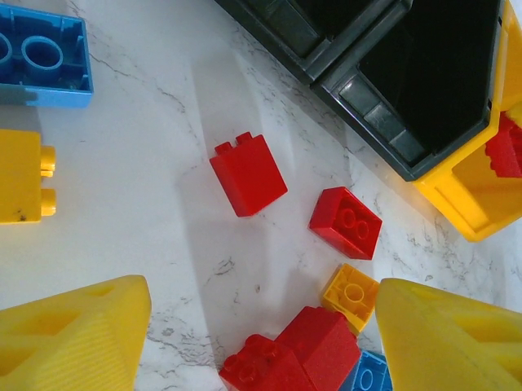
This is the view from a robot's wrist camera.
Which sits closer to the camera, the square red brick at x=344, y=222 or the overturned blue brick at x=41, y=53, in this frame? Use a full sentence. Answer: Of the square red brick at x=344, y=222 and the overturned blue brick at x=41, y=53, the one in front from the camera's view is the overturned blue brick.
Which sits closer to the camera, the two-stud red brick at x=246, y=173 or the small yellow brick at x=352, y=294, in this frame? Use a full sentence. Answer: Of the two-stud red brick at x=246, y=173 and the small yellow brick at x=352, y=294, the one in front from the camera's view is the two-stud red brick.
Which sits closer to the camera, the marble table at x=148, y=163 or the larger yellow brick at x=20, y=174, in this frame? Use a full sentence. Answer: Of the marble table at x=148, y=163 and the larger yellow brick at x=20, y=174, the one in front from the camera's view is the larger yellow brick.
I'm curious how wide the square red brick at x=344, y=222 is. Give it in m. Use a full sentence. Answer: Width-wise, the square red brick at x=344, y=222 comes in at 0.036 m.
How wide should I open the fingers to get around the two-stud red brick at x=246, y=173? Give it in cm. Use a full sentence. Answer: A gripper closing on the two-stud red brick at x=246, y=173 needs an opening of about 3.4 cm.
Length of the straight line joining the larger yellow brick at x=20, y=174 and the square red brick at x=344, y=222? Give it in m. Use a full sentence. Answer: Between the larger yellow brick at x=20, y=174 and the square red brick at x=344, y=222, the distance is 0.175 m.
